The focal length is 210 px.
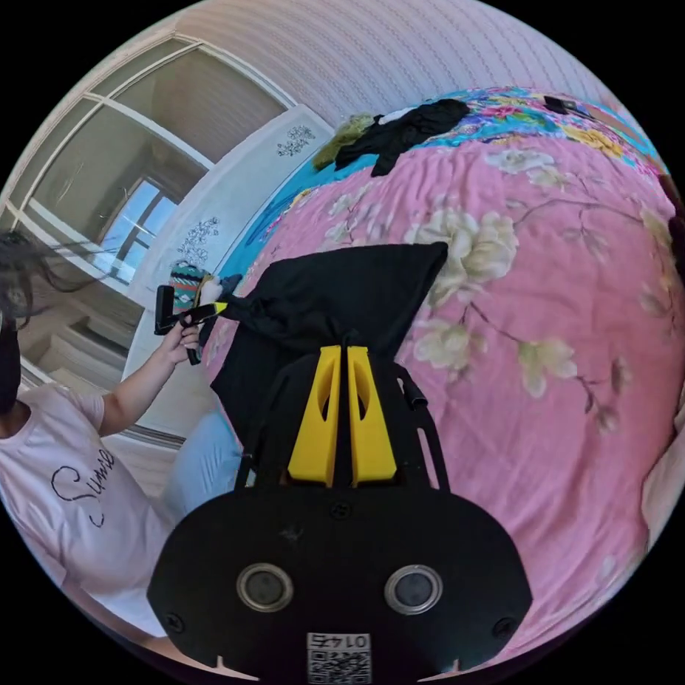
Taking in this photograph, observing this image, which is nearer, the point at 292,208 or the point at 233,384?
the point at 233,384

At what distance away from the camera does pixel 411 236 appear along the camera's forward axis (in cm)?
32.2

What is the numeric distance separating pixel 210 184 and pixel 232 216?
1.008 ft

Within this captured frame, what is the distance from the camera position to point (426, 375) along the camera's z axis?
0.679 ft

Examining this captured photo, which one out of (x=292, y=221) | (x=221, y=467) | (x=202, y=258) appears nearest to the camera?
(x=221, y=467)

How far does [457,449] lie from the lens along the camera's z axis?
0.154 metres

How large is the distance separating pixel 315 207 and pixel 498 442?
81.3 centimetres

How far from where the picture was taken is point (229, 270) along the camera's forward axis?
111.6cm

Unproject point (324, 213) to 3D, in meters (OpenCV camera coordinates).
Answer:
(-0.058, -0.403, 0.578)

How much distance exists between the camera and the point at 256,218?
4.185 ft

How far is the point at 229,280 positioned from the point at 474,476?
3.874 ft

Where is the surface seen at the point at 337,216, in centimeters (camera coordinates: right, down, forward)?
(-1.4, -34.8, 51.6)

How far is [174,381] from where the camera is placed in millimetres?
1316

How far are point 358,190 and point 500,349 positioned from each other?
22.47 inches

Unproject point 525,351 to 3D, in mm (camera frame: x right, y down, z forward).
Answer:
(168, 7, 146)

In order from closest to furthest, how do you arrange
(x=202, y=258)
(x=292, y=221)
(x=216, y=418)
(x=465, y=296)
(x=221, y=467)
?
(x=465, y=296) → (x=221, y=467) → (x=216, y=418) → (x=292, y=221) → (x=202, y=258)

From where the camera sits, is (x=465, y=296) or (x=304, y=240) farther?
(x=304, y=240)

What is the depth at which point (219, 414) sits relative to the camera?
1.931ft

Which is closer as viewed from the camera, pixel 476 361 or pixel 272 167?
pixel 476 361

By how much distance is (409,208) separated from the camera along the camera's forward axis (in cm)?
34.3

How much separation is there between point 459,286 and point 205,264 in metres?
1.472

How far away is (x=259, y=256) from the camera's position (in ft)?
2.740

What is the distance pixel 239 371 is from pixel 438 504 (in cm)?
51.0
